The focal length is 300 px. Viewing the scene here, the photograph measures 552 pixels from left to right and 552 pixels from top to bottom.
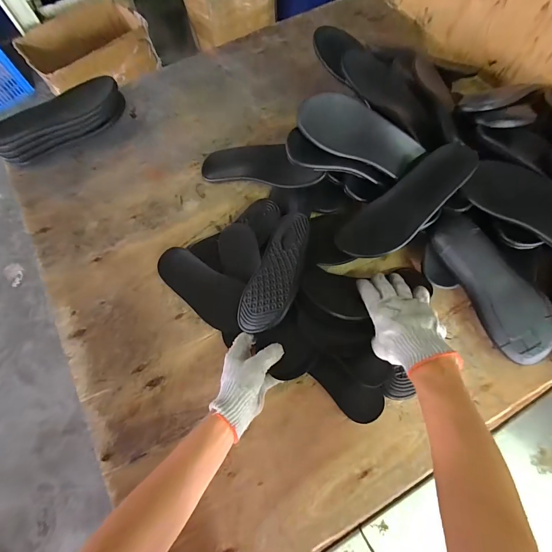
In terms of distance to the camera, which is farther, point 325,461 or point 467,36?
point 467,36

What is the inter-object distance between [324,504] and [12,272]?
1667mm

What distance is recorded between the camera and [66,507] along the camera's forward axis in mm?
1058

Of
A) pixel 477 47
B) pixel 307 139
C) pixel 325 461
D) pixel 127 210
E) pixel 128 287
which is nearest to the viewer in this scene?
pixel 325 461

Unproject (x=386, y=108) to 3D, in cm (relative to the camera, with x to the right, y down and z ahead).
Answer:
(20.0, -30.3, 55.2)

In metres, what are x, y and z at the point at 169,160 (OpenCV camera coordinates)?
(-0.225, -0.245, 0.645)

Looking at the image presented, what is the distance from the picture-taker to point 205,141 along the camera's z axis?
0.669 metres

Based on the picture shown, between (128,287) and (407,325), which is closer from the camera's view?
(407,325)

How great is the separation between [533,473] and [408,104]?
63.0cm

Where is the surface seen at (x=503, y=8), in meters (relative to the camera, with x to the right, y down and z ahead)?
(0.462, -0.543, 0.619)

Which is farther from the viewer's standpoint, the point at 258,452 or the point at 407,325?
the point at 258,452

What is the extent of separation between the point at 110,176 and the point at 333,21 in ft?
2.296

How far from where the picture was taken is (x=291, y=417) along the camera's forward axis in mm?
467

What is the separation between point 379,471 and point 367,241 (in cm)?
34.8

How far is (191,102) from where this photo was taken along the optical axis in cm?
71.3

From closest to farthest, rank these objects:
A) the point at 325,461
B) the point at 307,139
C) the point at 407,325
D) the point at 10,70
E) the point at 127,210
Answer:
the point at 407,325 < the point at 325,461 < the point at 307,139 < the point at 127,210 < the point at 10,70

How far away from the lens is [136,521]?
318 millimetres

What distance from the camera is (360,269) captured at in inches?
22.06

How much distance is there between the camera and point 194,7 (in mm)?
1465

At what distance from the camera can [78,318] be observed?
53.1 cm

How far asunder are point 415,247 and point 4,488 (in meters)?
1.671

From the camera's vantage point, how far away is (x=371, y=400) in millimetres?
464

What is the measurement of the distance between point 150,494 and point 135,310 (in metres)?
0.290
